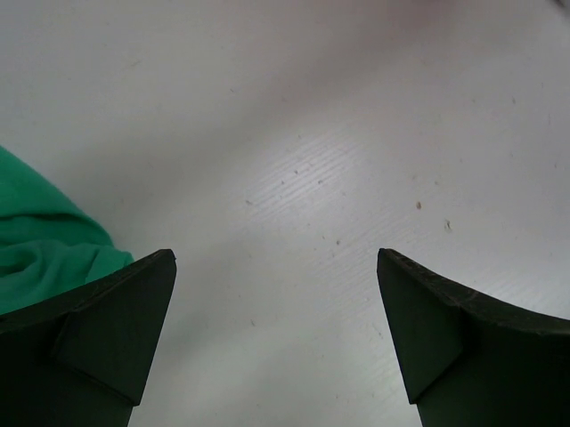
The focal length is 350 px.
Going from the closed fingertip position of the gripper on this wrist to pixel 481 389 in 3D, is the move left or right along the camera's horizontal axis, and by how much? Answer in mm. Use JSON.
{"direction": "right", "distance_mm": 46}

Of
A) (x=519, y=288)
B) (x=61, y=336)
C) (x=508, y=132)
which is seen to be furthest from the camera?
(x=508, y=132)

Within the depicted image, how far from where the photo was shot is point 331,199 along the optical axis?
0.873 ft

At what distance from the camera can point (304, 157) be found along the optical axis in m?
0.27

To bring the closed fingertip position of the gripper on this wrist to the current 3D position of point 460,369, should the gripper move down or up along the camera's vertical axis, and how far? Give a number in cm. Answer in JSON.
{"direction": "down", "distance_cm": 1.9}

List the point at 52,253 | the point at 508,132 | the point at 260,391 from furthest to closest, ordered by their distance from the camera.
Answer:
1. the point at 508,132
2. the point at 260,391
3. the point at 52,253

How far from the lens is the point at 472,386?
0.07 metres

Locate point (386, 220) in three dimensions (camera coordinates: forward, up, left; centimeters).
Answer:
(26.5, -0.1, -7.5)

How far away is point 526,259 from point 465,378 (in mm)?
237

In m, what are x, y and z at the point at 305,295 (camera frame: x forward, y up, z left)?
(0.251, -0.056, -0.013)

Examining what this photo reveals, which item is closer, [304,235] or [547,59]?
[304,235]

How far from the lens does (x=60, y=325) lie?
7.7 centimetres

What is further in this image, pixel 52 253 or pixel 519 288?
pixel 519 288

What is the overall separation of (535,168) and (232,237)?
0.819ft

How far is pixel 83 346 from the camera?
0.280ft

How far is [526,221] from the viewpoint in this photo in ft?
0.89

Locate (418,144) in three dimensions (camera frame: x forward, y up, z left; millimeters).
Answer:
(279, 60, -105)

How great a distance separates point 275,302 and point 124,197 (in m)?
0.14

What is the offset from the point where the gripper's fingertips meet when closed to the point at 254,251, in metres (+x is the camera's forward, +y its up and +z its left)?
(0.105, -0.008, 0.018)

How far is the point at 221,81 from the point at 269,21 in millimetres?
70

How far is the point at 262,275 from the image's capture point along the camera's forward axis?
252 millimetres

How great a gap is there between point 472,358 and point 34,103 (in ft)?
1.08

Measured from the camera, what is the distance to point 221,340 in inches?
9.50

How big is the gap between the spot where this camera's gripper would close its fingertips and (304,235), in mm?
111

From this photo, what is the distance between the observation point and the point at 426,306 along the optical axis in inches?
3.88

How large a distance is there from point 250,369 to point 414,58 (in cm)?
28.1
